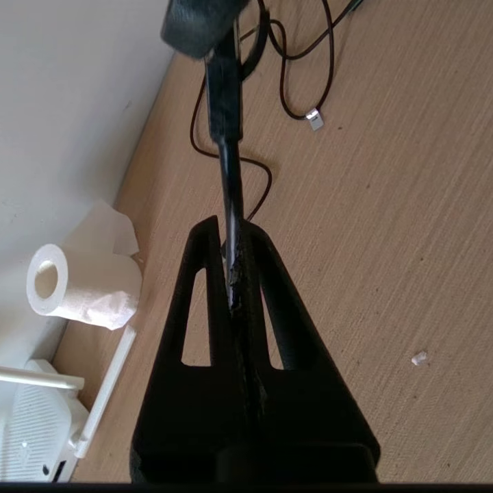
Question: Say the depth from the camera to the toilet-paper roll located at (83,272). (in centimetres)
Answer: roughly 44.4 centimetres

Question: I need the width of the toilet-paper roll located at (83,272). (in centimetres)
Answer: roughly 11.0 centimetres

